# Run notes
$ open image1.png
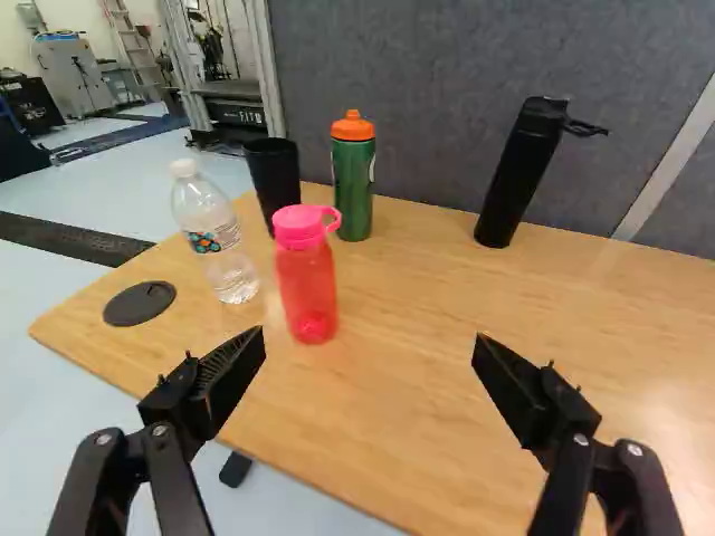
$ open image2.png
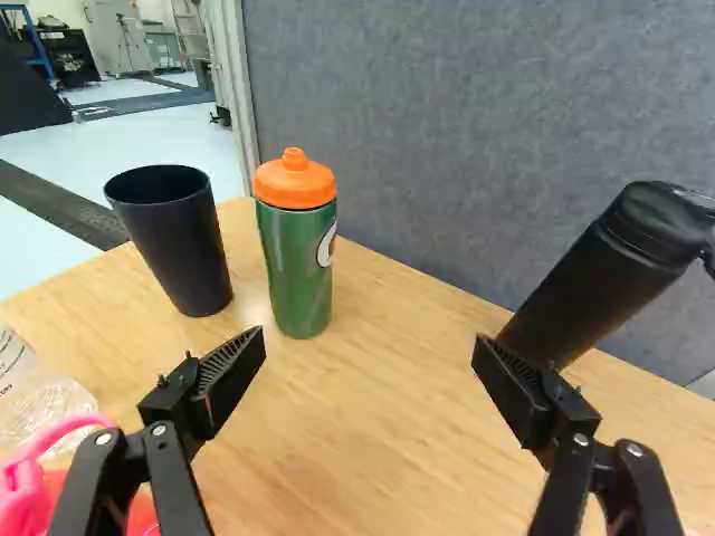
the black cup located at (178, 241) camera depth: 0.266 meters
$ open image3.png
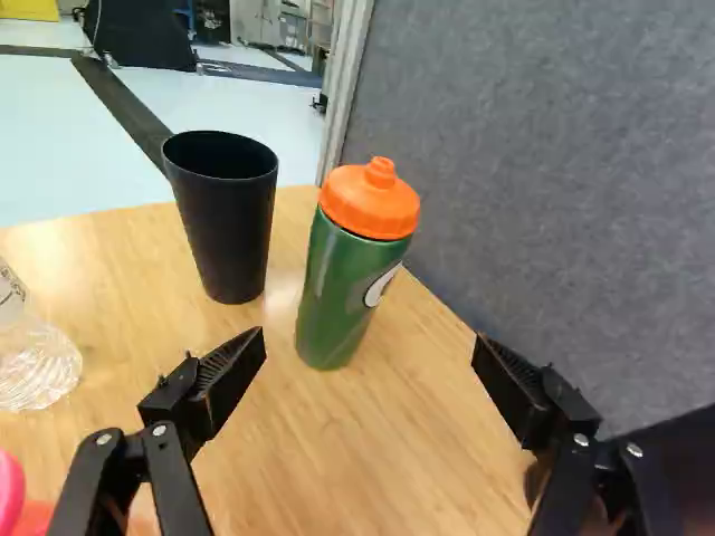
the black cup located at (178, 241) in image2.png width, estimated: 0.087 meters
